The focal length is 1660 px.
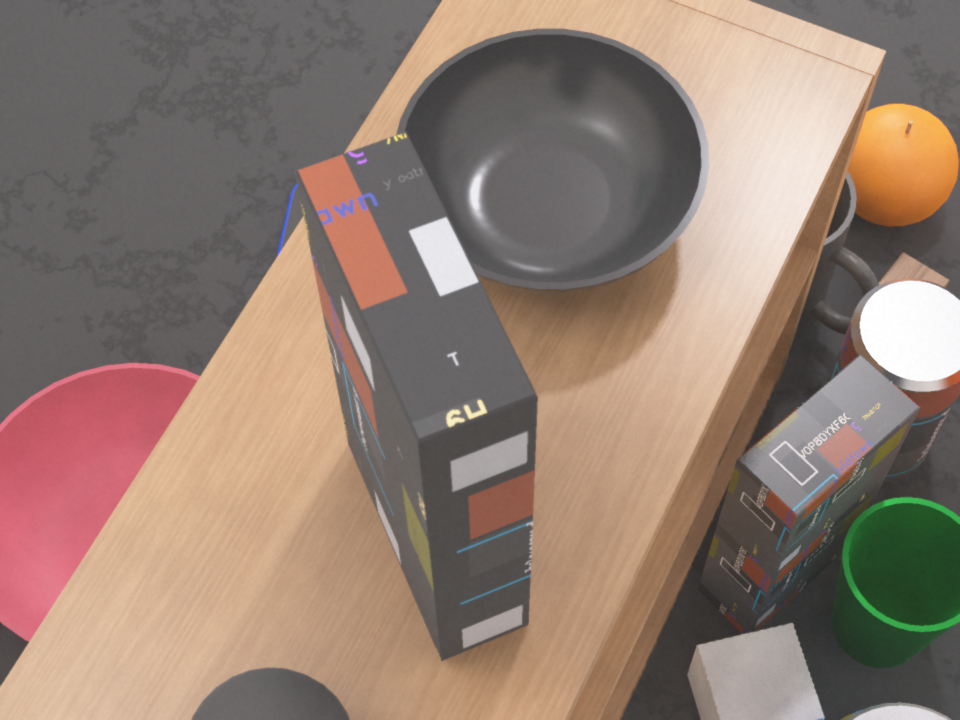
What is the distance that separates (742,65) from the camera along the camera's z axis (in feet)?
2.319

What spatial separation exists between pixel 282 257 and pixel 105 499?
32.4cm

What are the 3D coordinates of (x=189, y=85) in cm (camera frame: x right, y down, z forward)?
(-18.8, -17.7, 107.5)

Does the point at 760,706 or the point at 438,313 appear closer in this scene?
the point at 438,313

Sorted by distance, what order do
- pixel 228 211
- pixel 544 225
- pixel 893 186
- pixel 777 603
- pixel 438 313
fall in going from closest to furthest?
pixel 438 313
pixel 544 225
pixel 777 603
pixel 893 186
pixel 228 211

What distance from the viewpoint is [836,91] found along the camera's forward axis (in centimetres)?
70.0

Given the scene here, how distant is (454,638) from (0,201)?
0.581 metres

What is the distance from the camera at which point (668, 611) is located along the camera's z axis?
890 mm

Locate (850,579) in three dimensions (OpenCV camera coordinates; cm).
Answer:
(18.2, 10.8, 81.5)

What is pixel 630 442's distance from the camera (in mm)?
625

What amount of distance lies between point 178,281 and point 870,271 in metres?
0.408

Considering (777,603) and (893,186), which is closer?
(777,603)

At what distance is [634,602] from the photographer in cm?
74.4

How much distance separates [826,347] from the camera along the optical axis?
0.979 metres

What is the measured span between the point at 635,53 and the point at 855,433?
214 mm

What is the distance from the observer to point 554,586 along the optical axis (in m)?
0.599

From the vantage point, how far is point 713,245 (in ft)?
2.182
